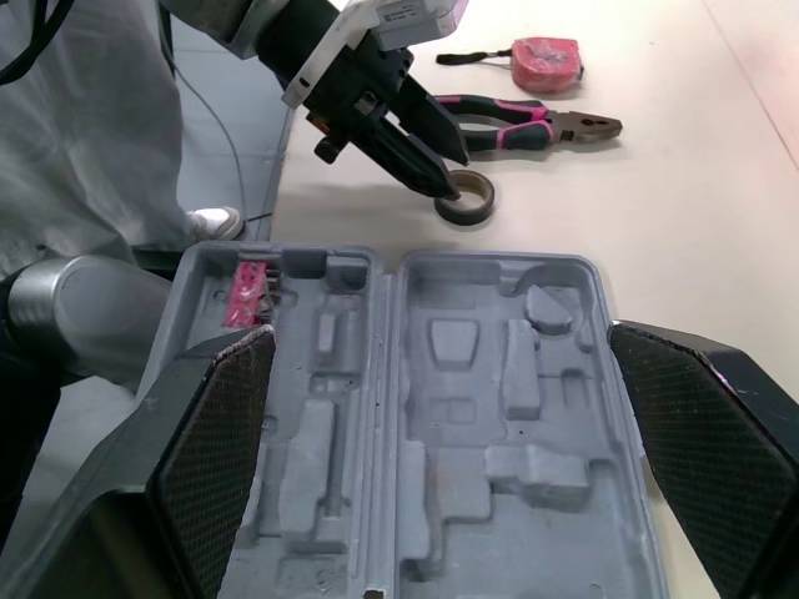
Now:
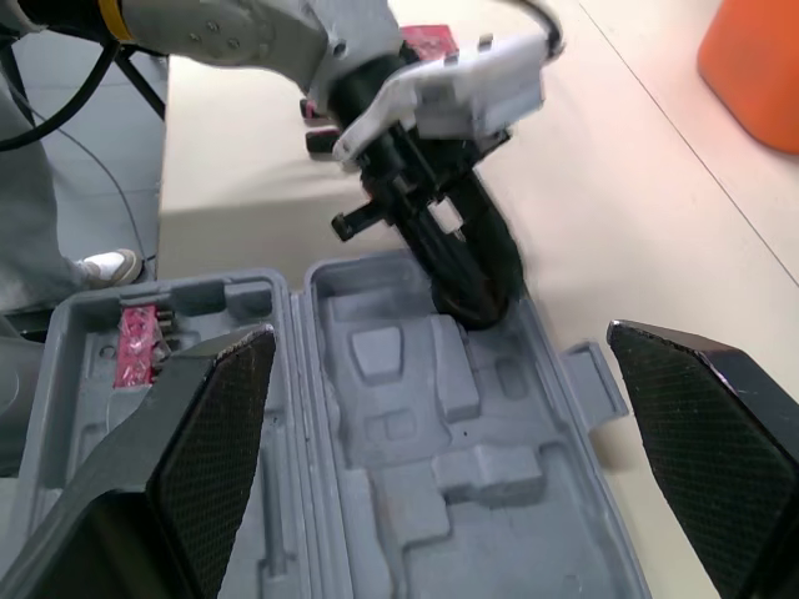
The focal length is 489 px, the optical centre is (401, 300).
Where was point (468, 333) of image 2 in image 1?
[541, 341]
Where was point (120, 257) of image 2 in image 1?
[225, 214]
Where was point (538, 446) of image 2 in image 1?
[589, 459]
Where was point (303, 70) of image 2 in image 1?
moved
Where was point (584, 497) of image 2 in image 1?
[625, 516]
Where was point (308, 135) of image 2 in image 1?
hidden
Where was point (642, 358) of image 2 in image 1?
on the gripper
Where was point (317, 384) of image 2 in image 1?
[394, 359]
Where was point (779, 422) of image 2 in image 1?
on the gripper
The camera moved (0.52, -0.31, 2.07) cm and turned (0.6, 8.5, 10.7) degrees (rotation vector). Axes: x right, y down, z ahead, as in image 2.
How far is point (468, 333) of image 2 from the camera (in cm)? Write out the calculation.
Same point in image 1: (541, 341)
Lens distortion: small
With the camera's turn undone = (541, 341) rotated by (-0.6, -8.5, -10.7) degrees = (471, 326)
Shift in y = 326 - 333 = -7 px, too small to triangulate
Depth ~ 26.7 cm
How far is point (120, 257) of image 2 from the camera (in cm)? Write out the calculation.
Same point in image 1: (225, 214)
Lens distortion: small
With the camera's turn undone = (225, 214) rotated by (-0.6, -8.5, -10.7) degrees = (125, 257)
Shift in x = 125 - 120 = 5 px, too small to triangulate
Depth ~ 101.7 cm
